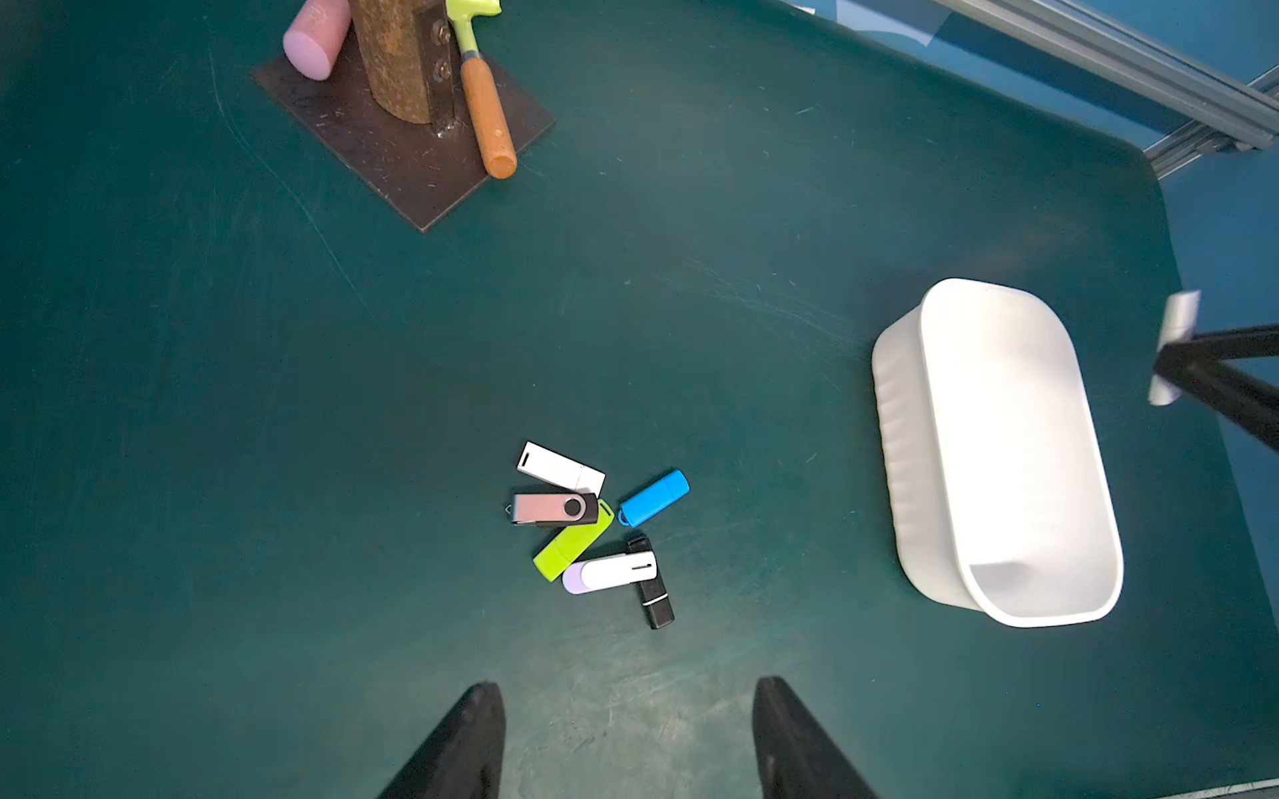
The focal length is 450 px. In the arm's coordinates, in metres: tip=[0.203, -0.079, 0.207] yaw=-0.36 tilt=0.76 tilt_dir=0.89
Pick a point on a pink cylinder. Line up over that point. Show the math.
Pink cylinder: pixel (317, 31)
Where the gripper would land: (544, 579)
Offset right in the image: about -0.155 m
Offset up in the image: about 0.308 m
Image right, in the arm's axes = (cos(yaw), sin(yaw)) = (cos(-0.36), sin(-0.36)) = (0.936, -0.352)
Image up, in the arm's axes = (-sin(yaw), cos(yaw)) = (0.352, 0.936)
Move = offset right * image right + offset up * image up = -0.155 * (0.936, -0.352) + 0.308 * (0.352, 0.936) = (-0.037, 0.343) m
Target = tip + move = (0.203, -0.079) + (-0.037, 0.343) = (0.166, 0.264) m
Length of the move = sqrt((-0.037)^2 + 0.343^2) = 0.345 m
Already lined up (within 0.02 m)? 0.345 >= 0.02, so no
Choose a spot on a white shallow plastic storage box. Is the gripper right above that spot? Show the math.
White shallow plastic storage box: pixel (992, 459)
Where the gripper would land: (544, 579)
Offset right in the image: about 0.391 m
Offset up in the image: about 0.085 m
Image right, in the arm's axes = (cos(yaw), sin(yaw)) = (cos(-0.36), sin(-0.36)) = (0.936, -0.352)
Image up, in the arm's axes = (-sin(yaw), cos(yaw)) = (0.352, 0.936)
Move = offset right * image right + offset up * image up = 0.391 * (0.936, -0.352) + 0.085 * (0.352, 0.936) = (0.396, -0.058) m
Target = tip + move = (0.203, -0.079) + (0.396, -0.058) = (0.599, -0.137) m
Length of the move = sqrt(0.396^2 + (-0.058)^2) = 0.400 m
Lined up (within 0.02 m)? 0.400 >= 0.02, so no
